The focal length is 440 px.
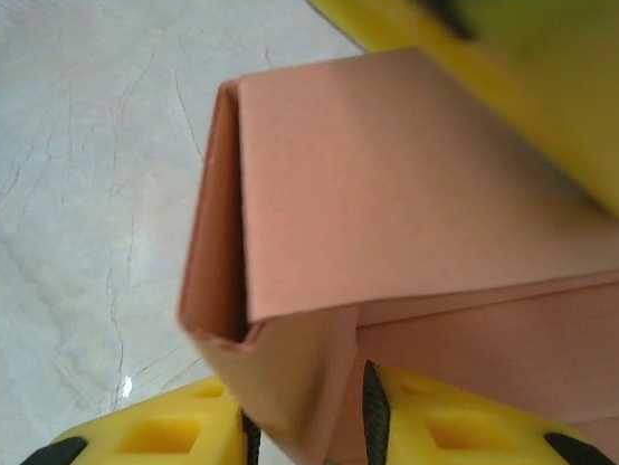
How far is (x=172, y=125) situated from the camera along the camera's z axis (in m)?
0.221

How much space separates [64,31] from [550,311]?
332 millimetres

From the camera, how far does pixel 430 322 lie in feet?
0.455

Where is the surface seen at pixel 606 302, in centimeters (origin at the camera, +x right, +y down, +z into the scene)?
(9.4, 2.2, 13.8)

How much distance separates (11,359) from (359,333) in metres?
0.122

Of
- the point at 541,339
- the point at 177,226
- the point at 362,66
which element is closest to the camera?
the point at 362,66

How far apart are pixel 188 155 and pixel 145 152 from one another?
23 mm

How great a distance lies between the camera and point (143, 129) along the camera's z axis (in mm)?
222

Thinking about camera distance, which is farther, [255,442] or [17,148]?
[17,148]

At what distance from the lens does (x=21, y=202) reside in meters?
0.199

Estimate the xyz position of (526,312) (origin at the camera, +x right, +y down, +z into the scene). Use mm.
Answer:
(68, 25, 139)

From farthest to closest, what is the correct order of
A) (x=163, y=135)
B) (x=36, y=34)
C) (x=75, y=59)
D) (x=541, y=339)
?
(x=36, y=34)
(x=75, y=59)
(x=163, y=135)
(x=541, y=339)

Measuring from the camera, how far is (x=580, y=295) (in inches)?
5.54

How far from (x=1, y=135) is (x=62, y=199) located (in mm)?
72

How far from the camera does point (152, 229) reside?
0.596ft

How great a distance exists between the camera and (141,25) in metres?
0.289

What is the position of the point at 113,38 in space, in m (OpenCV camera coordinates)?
(-0.128, -0.127, 0.281)

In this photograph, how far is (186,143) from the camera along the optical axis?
212 millimetres

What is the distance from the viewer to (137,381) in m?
0.144

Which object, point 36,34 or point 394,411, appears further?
point 36,34

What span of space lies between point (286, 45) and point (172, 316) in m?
0.175

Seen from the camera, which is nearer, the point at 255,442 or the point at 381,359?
the point at 255,442
